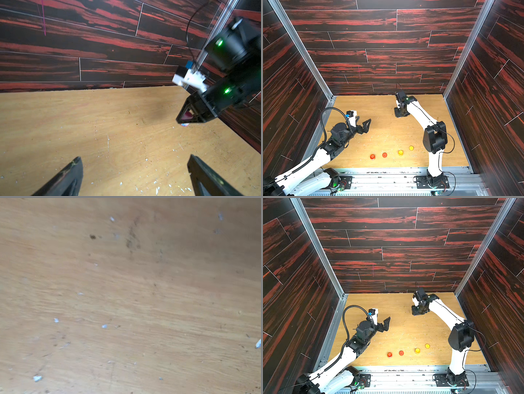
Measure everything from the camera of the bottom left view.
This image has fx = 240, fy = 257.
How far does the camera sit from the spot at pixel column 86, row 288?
8.9 in

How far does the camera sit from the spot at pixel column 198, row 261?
9.0 in

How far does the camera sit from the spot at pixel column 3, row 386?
8.6 in

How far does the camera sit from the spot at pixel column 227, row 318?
8.9 in

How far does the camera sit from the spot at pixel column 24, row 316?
8.8 in

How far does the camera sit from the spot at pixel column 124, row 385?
8.7 in

